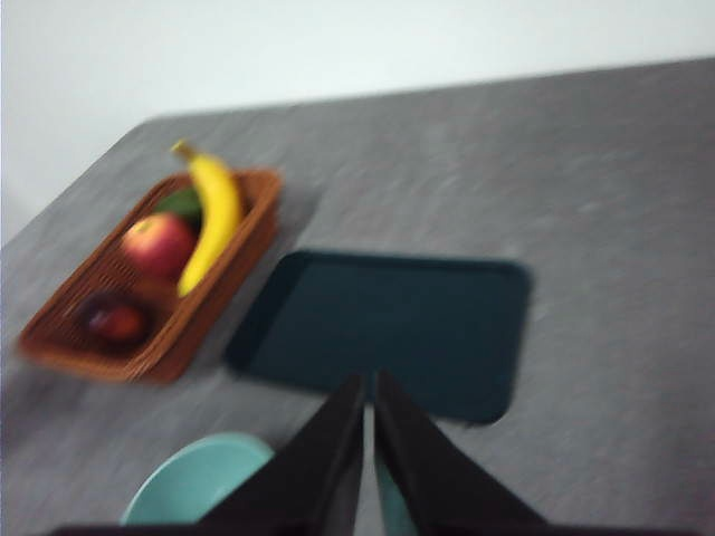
What is the distance that the fingertips are from the dark tray near 391,328? Use mm. Number only.
327
